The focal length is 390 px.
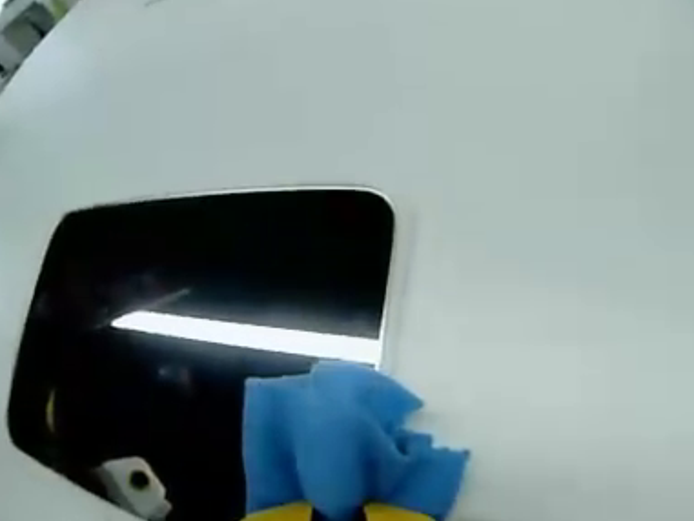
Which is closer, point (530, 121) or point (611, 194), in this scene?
point (611, 194)

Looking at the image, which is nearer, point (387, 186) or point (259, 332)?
point (259, 332)

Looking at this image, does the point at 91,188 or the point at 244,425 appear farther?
the point at 91,188

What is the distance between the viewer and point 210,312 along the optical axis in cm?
15.7

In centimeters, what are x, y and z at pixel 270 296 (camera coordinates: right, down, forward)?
(-3.1, 1.4, 15.4)

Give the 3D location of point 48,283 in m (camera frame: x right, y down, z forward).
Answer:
(-0.192, 0.005, 0.194)

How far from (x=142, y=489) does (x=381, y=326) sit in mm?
127

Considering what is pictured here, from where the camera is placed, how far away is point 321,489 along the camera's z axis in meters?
0.094

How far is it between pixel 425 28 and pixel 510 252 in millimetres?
170

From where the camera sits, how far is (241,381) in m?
0.141

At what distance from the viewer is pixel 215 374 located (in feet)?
0.474

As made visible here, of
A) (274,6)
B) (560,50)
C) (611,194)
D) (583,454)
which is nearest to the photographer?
(583,454)

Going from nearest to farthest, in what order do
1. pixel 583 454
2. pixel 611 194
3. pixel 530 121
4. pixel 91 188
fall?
pixel 583 454, pixel 611 194, pixel 530 121, pixel 91 188

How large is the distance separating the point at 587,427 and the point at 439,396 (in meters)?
0.061

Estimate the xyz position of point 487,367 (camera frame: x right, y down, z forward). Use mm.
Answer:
(52, 37, 131)

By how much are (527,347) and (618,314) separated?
4.5cm

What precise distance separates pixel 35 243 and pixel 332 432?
272mm

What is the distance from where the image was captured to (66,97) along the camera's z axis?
1.050 ft

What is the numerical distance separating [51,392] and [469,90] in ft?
0.937

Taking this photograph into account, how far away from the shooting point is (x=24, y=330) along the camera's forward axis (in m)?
0.185

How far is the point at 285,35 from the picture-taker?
0.246 meters

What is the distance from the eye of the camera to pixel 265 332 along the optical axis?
5.81 inches

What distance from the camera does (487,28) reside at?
0.212 meters
